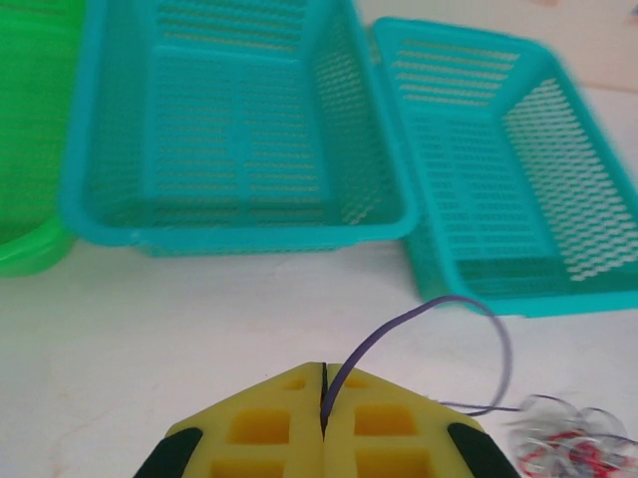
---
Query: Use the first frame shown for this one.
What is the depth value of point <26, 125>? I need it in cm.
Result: It's 38.0 centimeters away.
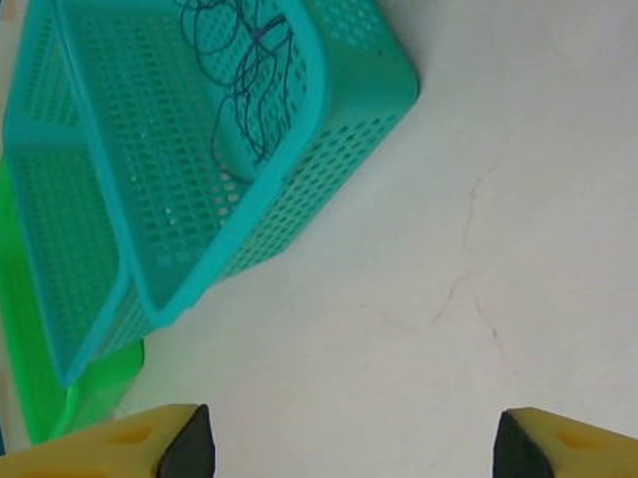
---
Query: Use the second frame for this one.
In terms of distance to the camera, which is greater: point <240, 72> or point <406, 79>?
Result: Probably point <240, 72>.
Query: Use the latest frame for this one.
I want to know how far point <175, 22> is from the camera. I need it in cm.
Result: About 56.2 centimeters from the camera.
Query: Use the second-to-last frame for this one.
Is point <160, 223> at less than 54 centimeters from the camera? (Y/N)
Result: Y
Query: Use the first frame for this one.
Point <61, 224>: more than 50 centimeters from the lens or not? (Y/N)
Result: N
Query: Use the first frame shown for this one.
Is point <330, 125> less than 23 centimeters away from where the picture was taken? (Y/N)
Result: N
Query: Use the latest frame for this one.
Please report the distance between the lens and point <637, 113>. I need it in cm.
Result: About 25.0 centimeters from the camera.
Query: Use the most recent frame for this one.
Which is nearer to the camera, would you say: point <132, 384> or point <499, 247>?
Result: Point <499, 247>, I think.
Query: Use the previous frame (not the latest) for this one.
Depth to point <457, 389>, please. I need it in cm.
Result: The depth is 36.9 centimeters.
